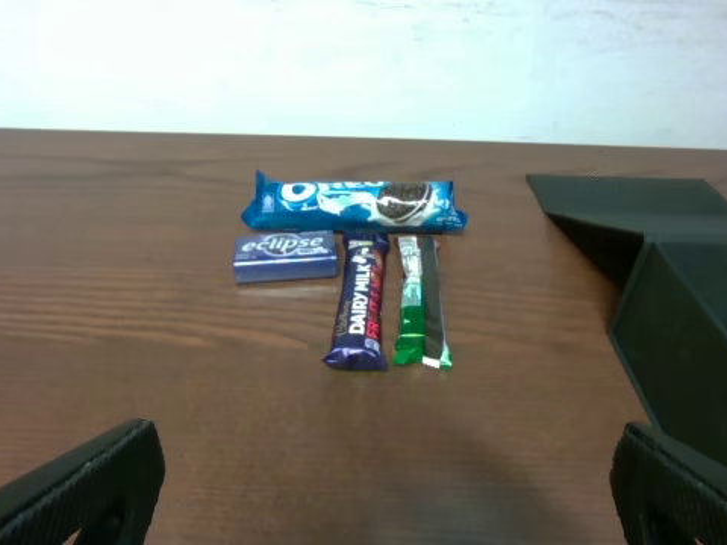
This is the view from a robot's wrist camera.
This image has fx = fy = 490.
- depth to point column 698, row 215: 47 cm
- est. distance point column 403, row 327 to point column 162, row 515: 17 cm
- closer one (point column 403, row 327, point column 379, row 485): point column 379, row 485
